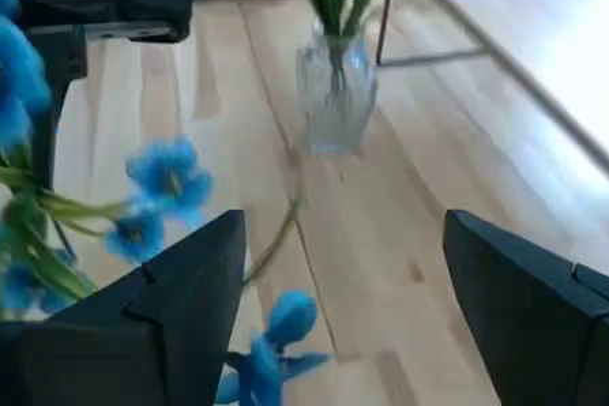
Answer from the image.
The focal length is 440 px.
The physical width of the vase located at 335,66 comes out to seven centimetres.
